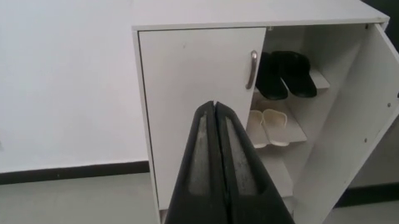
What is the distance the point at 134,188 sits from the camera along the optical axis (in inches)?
42.40

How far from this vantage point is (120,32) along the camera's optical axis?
753 millimetres

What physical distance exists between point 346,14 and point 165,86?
38.6cm

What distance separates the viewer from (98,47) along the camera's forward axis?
0.773 metres

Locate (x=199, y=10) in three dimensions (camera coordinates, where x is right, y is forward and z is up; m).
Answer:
(0.000, 0.529, 0.193)

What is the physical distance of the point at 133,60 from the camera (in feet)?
2.665

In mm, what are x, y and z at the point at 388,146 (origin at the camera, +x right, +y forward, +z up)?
(580, 846, -107)

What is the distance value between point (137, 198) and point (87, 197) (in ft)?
0.636

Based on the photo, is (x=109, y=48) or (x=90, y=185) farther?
(x=90, y=185)

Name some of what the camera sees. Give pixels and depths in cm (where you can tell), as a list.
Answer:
- black slippers [289, 74]: 74.6 cm
- white slippers [270, 128]: 87.8 cm
- open door [360, 128]

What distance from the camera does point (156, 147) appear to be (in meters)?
0.657

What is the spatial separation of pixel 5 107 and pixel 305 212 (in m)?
1.035

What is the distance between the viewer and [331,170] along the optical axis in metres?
0.762

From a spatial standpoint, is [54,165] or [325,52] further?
[54,165]

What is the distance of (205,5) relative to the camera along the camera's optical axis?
0.552 metres

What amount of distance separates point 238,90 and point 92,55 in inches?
17.66

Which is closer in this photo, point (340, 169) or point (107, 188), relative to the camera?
point (340, 169)

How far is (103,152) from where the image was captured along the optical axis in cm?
104.3
